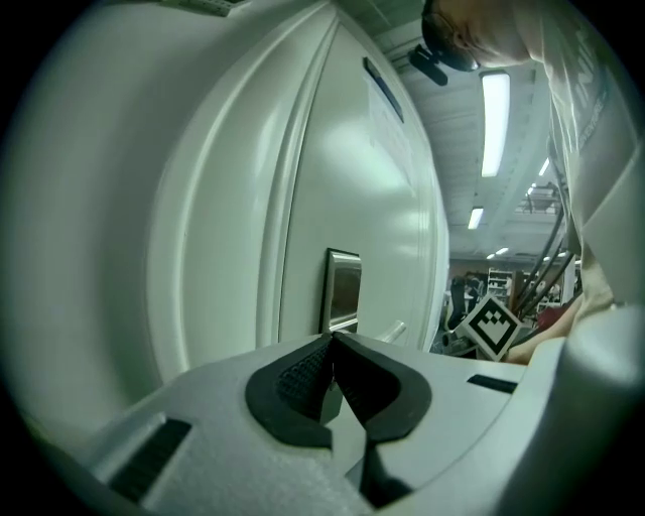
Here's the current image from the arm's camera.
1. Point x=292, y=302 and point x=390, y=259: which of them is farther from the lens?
Point x=390, y=259
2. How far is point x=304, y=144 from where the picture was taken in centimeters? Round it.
Roughly 16 cm
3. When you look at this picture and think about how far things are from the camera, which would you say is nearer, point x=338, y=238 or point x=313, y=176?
Point x=313, y=176
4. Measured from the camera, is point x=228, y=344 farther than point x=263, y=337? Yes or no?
No
